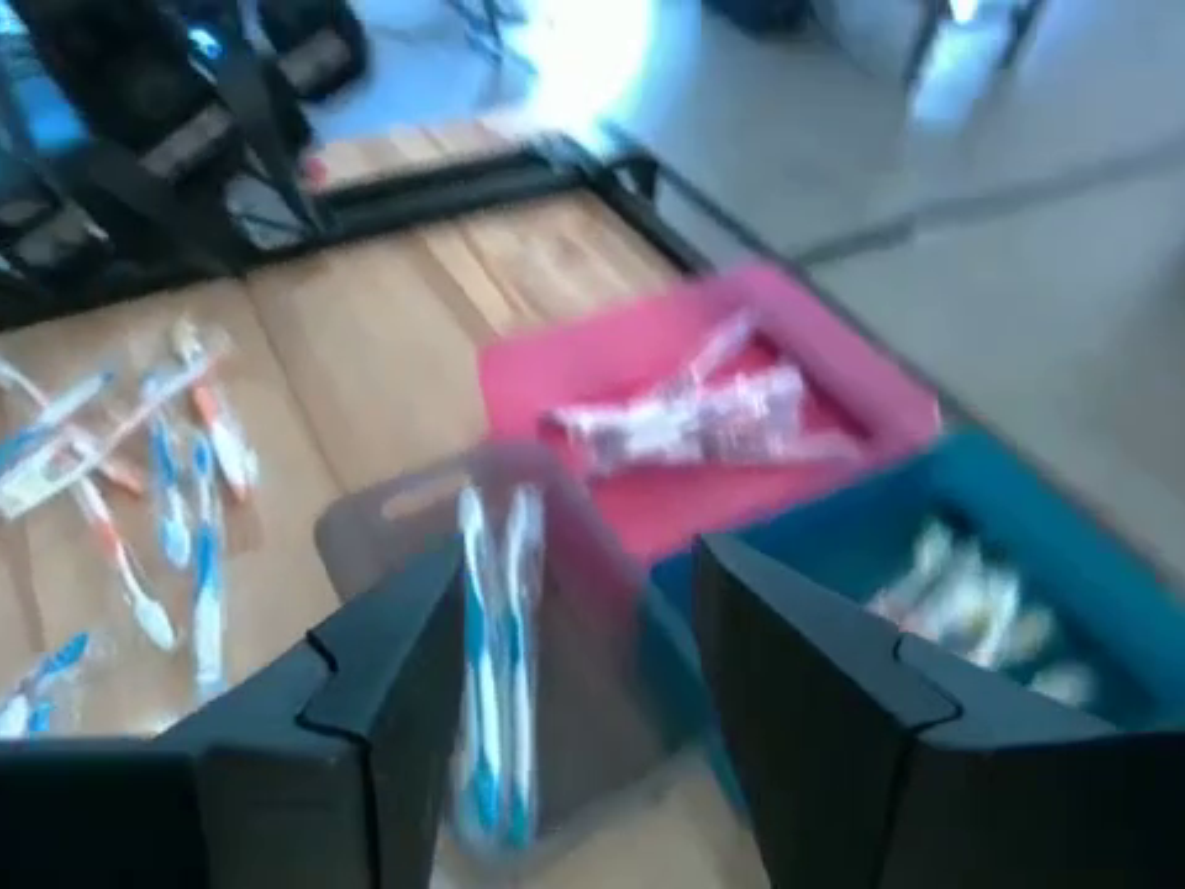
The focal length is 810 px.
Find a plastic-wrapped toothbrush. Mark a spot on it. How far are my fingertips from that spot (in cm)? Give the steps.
Where the fingertips would meet: at (598, 574), depth ≈ 10.9 cm
Plastic-wrapped toothbrush: at (482, 813), depth ≈ 35.3 cm
Forward = object depth - fingertip depth = 35.3 - 10.9 = 24.4 cm
Right of the fingertips ≈ -2.7 cm
Down from the fingertips ≈ 14.7 cm
Straight-line distance = √(forward² + right² + down²) = √(24.4² + (-2.7)² + 14.7²) = 28.6 cm
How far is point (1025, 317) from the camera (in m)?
2.084
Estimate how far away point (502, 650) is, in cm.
40.0
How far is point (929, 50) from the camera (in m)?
2.896
